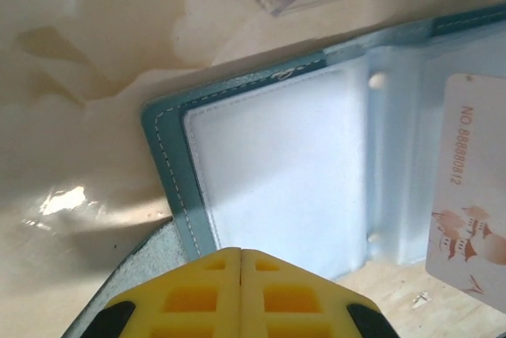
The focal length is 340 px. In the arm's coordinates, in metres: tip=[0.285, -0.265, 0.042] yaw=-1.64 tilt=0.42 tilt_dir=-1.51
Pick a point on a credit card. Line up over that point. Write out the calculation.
Credit card: at (480, 190)
Going straight down, the gripper lands at: (217, 226)
Offset right in the image ≈ 0.065 m
Offset up in the image ≈ 0.019 m
Image right, in the arm's axes = (cos(yaw), sin(yaw)) = (cos(-1.64), sin(-1.64)) = (-0.069, -0.998)
Image up, in the arm's axes = (-sin(yaw), cos(yaw)) = (0.998, -0.069)
Move = offset right * image right + offset up * image up = 0.065 * (-0.069, -0.998) + 0.019 * (0.998, -0.069) = (0.014, -0.066) m
Goal = tip + move = (0.285, -0.265) + (0.014, -0.066) = (0.299, -0.331) m
Length of the move = sqrt(0.014^2 + (-0.066)^2) = 0.067 m
Lined up before moving (within 0.02 m)? 0.067 >= 0.02, so no
